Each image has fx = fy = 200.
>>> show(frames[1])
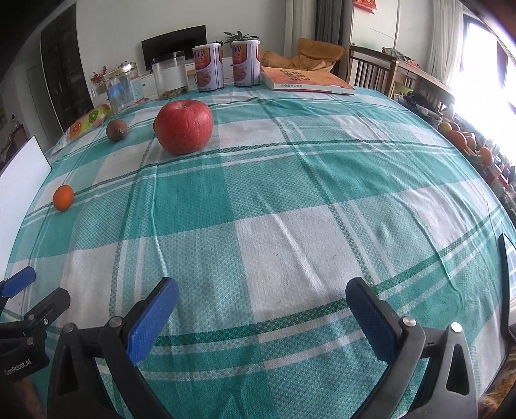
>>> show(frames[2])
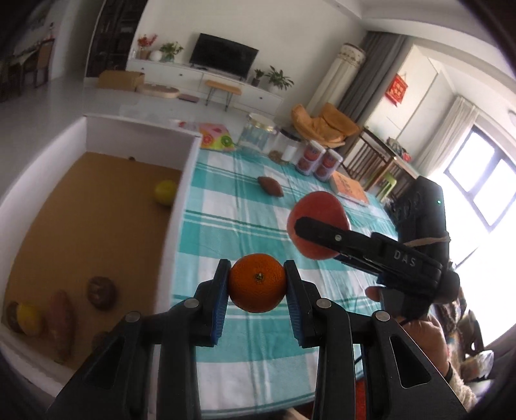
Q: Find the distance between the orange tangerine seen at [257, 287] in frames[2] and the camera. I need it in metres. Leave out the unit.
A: 0.098
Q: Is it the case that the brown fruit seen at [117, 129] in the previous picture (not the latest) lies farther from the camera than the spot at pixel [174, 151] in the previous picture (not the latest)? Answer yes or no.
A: Yes
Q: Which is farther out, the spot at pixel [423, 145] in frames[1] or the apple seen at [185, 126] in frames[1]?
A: spot at pixel [423, 145] in frames[1]
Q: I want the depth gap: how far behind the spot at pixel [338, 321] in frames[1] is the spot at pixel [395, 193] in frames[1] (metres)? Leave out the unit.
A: 0.067
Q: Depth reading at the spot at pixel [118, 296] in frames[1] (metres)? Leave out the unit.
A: 0.106
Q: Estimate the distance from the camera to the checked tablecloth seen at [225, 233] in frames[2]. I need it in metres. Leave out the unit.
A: 0.384
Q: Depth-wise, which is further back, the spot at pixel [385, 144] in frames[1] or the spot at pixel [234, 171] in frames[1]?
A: spot at pixel [385, 144] in frames[1]
